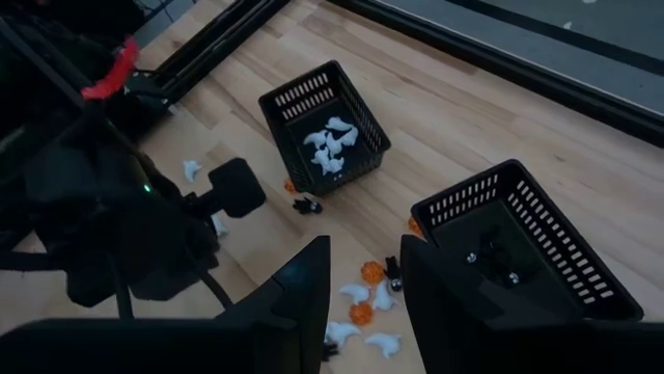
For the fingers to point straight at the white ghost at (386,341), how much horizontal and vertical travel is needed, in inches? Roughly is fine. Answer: 2 in to the right, 8 in down
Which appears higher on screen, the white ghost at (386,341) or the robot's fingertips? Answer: The robot's fingertips
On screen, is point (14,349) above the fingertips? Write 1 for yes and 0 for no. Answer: 0
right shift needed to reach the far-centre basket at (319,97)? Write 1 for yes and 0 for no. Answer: 0
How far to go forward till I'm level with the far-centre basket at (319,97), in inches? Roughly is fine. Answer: Roughly 15 in
